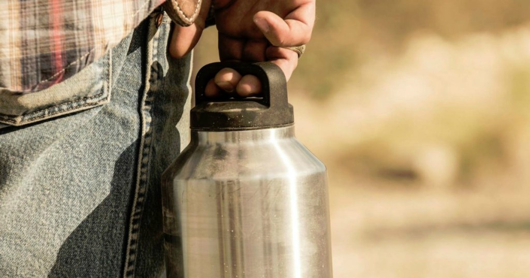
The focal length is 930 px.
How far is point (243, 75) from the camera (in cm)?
75.2
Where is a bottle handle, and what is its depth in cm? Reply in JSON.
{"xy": [255, 69], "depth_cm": 74.1}
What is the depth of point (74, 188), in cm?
75.3
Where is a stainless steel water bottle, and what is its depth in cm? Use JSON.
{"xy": [246, 189], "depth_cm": 70.0}
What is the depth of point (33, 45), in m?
0.630
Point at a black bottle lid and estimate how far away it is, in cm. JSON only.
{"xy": [242, 106], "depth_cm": 71.9}
